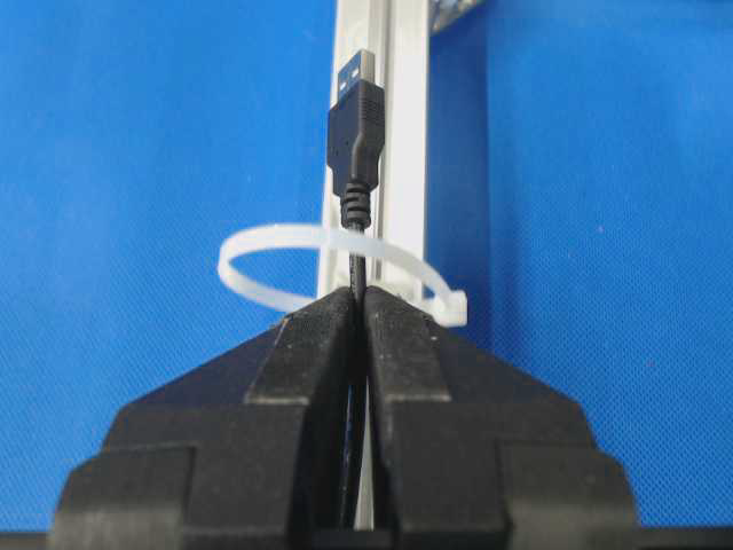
- which one is more distant the point at column 87, row 329 or the point at column 251, row 410
- The point at column 87, row 329.
- which one is more distant the point at column 280, row 487 or the point at column 63, row 474
- The point at column 63, row 474.
- which one is more distant the point at column 533, row 20 or the point at column 472, row 277
- The point at column 533, row 20.
- Find the distance between the point at column 730, row 517 and the camera.
- 202 millimetres.
- Determine the distance from the point at column 472, row 277 to the point at column 63, row 474.
- 132 millimetres.
